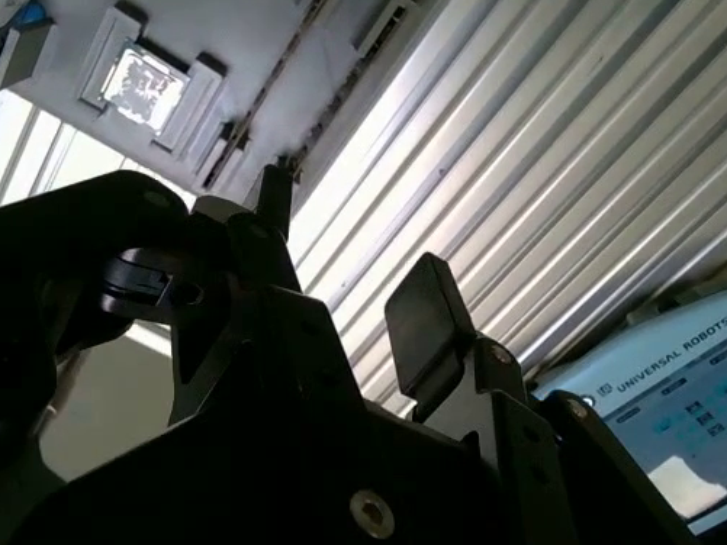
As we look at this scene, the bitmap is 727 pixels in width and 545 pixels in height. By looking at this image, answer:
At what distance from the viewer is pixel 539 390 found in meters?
0.401

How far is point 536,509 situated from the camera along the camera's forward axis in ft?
0.251

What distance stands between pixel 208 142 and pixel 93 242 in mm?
244

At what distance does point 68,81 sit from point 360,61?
158 mm

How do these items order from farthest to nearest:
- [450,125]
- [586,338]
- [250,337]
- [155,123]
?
[586,338] > [450,125] > [155,123] > [250,337]

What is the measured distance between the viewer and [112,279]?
0.301 feet

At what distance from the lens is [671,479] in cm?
45.5

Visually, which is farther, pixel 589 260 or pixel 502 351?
pixel 589 260

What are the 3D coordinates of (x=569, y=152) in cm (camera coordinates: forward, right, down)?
(34.8, 12.2, -7.1)

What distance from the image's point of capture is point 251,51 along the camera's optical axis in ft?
0.973

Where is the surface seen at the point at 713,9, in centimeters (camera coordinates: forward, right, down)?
(31.2, 18.5, -14.0)

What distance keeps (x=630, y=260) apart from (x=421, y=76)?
18.9 cm

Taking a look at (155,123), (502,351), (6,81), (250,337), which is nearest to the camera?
(250,337)

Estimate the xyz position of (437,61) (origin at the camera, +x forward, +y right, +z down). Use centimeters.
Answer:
(31.4, 4.0, -11.6)

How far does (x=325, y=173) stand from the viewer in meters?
0.342

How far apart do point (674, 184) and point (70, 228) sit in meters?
0.366

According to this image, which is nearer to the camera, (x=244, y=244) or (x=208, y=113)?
(x=244, y=244)

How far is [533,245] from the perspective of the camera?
37.9 centimetres

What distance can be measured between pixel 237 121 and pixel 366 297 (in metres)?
0.146

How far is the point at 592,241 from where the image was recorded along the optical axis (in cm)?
37.9

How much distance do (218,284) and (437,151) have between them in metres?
0.258

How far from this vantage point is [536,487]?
0.081 meters

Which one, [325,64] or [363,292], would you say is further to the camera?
[363,292]
